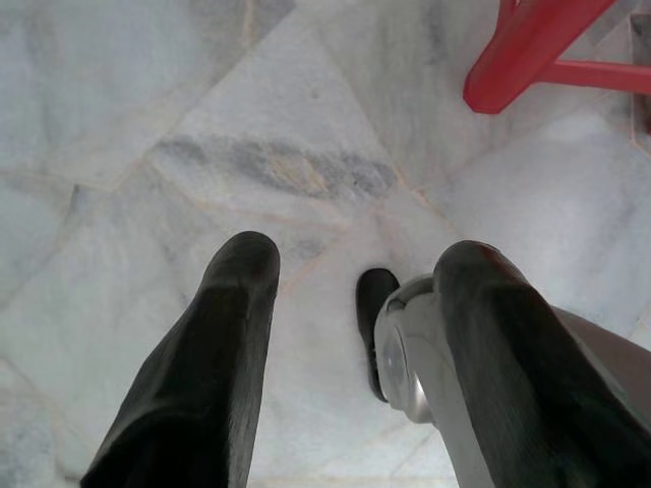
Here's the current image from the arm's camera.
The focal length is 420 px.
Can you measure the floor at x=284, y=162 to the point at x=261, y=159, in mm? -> 36 millimetres
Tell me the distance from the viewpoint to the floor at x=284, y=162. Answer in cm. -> 65.4 centimetres
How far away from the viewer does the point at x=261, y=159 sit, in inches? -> 25.9 inches
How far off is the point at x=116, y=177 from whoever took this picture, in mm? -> 671 millimetres
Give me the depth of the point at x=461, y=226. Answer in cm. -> 63.4 centimetres
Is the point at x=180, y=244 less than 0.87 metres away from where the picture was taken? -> yes
